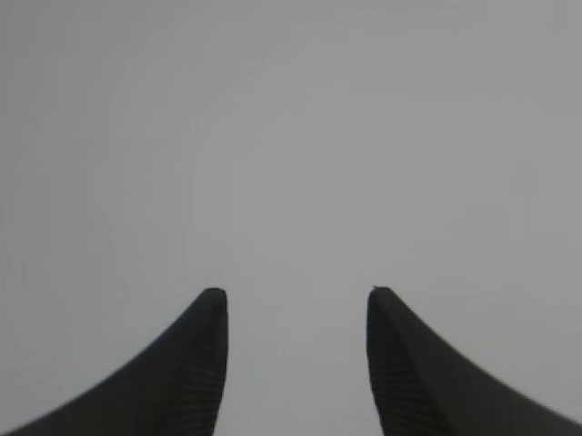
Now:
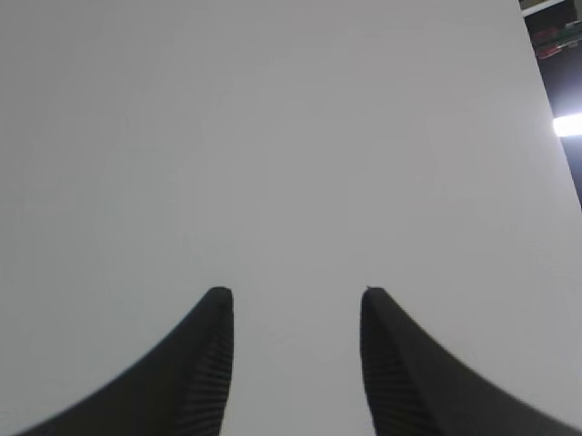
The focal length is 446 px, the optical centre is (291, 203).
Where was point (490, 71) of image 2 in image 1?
out of view
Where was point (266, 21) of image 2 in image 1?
out of view
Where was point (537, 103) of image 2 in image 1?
out of view
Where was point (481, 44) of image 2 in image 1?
out of view
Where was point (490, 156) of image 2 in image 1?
out of view
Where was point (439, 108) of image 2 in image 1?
out of view
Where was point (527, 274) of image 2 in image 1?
out of view
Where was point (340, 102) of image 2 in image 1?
out of view
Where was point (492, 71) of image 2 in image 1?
out of view
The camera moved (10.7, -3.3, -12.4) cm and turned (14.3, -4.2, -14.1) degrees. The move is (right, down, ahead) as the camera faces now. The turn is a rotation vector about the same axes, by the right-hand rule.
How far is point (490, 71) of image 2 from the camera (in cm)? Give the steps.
Same point in image 1: out of view, so can't triangulate
Depth ≈ 79.1 cm
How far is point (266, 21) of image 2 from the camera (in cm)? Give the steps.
Same point in image 1: out of view, so can't triangulate
Depth ≈ 57.8 cm
